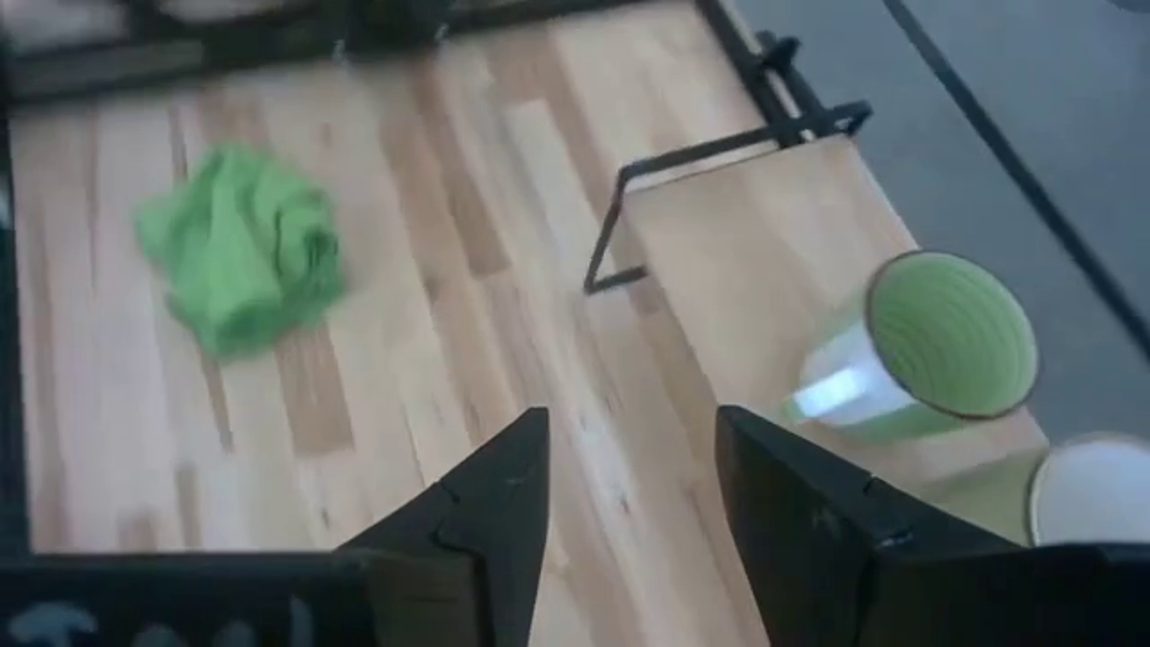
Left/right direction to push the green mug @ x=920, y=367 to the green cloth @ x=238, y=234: left.
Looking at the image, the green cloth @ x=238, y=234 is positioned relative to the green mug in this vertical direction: up.
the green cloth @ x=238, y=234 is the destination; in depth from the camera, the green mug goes farther
